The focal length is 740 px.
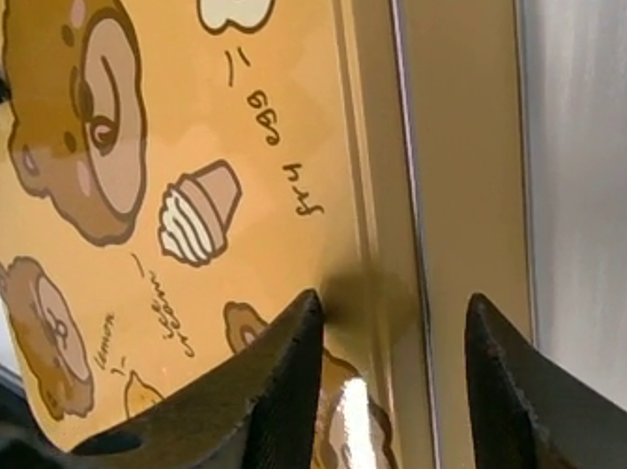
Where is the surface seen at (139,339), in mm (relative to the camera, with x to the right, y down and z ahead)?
(-47, 29, 209)

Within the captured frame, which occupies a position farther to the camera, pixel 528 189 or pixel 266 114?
pixel 528 189

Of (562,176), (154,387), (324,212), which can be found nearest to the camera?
(324,212)

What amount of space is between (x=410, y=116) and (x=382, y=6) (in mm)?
21

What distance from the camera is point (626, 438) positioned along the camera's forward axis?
7.5 cm

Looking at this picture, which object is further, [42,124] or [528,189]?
[42,124]

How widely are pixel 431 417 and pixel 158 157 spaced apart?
0.284 ft

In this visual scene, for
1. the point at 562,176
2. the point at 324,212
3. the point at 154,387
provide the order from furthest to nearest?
the point at 154,387, the point at 562,176, the point at 324,212

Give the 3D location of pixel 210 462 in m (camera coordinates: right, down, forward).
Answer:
(-0.009, 0.021, 0.070)

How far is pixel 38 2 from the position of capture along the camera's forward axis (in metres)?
0.195

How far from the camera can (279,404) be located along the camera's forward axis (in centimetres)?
10.0

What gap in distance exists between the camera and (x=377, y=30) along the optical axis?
132mm

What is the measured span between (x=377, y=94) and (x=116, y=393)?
139 millimetres

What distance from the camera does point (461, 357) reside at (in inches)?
6.25

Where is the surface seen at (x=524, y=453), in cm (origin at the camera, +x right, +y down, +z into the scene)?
(2.3, 2.3, 7.6)

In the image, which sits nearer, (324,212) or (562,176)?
(324,212)

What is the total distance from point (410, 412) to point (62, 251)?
0.125 meters

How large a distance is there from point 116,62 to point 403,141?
7.7cm

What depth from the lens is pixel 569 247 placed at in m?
0.174

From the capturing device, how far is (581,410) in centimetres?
8.5

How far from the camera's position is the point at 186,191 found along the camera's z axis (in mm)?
173

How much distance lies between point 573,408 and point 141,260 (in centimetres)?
13.4

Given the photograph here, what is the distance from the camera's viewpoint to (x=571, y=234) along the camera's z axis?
0.173 metres
